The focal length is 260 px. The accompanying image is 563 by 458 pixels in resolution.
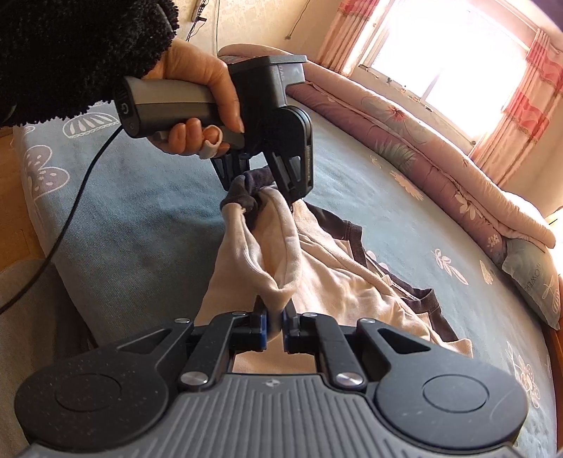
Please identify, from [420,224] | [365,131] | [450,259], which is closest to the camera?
[450,259]

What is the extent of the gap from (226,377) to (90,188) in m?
0.29

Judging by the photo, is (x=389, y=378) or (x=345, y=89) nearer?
(x=389, y=378)

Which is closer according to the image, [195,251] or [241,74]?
[241,74]

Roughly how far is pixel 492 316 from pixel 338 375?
642 mm

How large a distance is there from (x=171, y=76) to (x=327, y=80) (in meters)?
1.04

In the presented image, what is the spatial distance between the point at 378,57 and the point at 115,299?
2.96 m

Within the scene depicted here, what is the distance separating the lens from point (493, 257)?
0.75 meters

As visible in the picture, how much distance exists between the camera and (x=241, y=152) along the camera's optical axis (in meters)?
0.27

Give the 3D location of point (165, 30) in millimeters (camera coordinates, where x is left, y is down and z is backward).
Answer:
(78, -155, -133)

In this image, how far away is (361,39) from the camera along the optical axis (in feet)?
6.04

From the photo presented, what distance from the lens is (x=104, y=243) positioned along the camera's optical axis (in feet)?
0.69

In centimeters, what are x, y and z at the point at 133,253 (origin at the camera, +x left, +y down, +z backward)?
(12.8, 1.0, -22.0)

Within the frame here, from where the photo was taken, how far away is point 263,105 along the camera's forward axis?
0.22m

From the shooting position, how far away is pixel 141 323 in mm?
180

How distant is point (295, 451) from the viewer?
1.43 inches

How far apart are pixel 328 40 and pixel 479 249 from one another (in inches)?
95.53

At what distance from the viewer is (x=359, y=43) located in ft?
6.12

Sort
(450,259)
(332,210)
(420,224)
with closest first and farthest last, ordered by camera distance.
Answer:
(332,210) < (450,259) < (420,224)

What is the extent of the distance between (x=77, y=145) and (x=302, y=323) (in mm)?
387

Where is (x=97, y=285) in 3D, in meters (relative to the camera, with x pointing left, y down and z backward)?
(0.146, 0.036, -0.182)

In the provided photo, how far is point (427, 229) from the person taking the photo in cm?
58.8

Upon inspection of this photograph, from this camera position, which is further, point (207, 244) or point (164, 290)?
point (207, 244)
